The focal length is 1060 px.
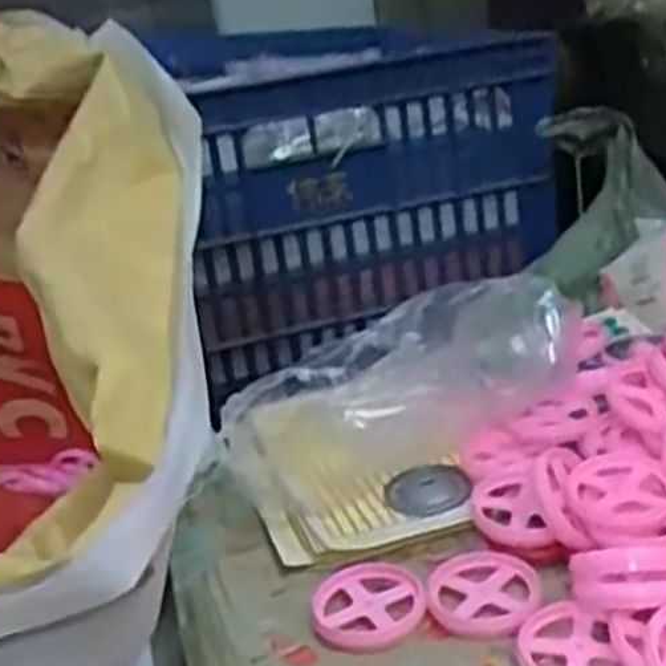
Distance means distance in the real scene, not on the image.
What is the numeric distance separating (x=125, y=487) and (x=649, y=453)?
342 mm

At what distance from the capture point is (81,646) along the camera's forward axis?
1.687ft

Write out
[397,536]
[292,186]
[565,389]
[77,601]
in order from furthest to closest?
1. [292,186]
2. [565,389]
3. [397,536]
4. [77,601]

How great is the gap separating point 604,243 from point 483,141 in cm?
38.4

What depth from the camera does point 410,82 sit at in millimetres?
1320

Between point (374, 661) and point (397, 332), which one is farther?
point (397, 332)

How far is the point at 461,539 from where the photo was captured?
26.20 inches

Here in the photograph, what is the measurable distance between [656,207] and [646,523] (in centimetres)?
54.7

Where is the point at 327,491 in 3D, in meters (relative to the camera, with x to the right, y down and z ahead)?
(-0.004, 0.110, 0.731)

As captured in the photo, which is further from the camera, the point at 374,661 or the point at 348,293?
the point at 348,293

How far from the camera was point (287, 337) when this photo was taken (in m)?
1.390

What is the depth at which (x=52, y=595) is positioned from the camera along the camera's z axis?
426mm

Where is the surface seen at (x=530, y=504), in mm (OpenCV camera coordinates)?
(122, 106, 646)

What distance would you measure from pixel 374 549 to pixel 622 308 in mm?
425

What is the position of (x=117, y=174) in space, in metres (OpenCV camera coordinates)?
(-0.139, -0.102, 0.710)

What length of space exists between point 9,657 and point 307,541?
0.236 metres

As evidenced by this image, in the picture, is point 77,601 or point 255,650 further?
point 255,650

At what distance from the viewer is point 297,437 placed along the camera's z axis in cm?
73.7

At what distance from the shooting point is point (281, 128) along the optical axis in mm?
1314

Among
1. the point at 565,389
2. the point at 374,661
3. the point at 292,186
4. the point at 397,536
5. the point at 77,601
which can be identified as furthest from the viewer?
the point at 292,186

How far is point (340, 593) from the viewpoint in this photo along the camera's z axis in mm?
620

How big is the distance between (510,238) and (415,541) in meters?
0.829

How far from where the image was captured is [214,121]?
4.041ft
